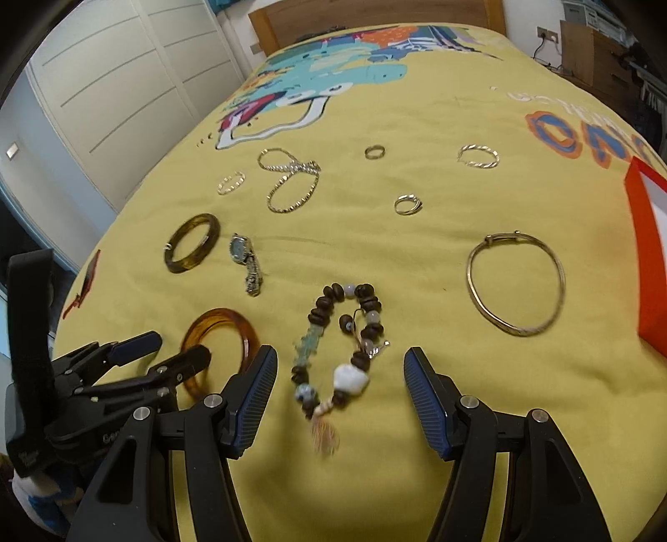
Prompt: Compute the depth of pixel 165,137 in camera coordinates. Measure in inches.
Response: 36 in.

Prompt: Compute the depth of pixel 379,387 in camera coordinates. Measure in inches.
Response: 5 in.

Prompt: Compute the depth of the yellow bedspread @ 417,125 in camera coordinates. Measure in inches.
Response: 9 in.

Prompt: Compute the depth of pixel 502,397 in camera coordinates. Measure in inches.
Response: 4 in.

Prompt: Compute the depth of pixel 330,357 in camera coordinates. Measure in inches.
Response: 5 in.

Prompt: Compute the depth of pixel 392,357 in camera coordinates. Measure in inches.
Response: 5 in.

